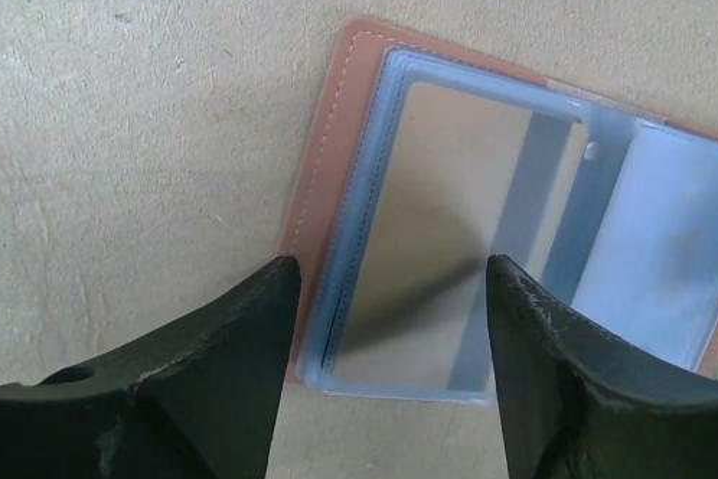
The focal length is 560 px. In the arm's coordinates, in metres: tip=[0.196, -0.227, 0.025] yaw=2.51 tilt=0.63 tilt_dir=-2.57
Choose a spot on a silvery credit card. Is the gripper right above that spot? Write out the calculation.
Silvery credit card: at (444, 221)
Going straight down, the gripper lands at: (383, 253)
Offset right in the image ≈ 0.018 m
Offset up in the image ≈ 0.008 m
Image right, in the arm's axes = (cos(yaw), sin(yaw)) = (cos(2.51), sin(2.51)) = (-0.807, 0.590)
Image up, in the arm's axes = (-sin(yaw), cos(yaw)) = (-0.590, -0.807)
Move = offset right × image right + offset up × image up = 0.018 × (-0.807, 0.590) + 0.008 × (-0.590, -0.807) = (-0.019, 0.004) m
Goal = tip + move = (0.196, -0.227) + (-0.019, 0.004) = (0.177, -0.223) m
Distance to move = √((-0.019)² + 0.004²) = 0.019 m
Lined up (within 0.02 m)? 0.019 < 0.02, so yes
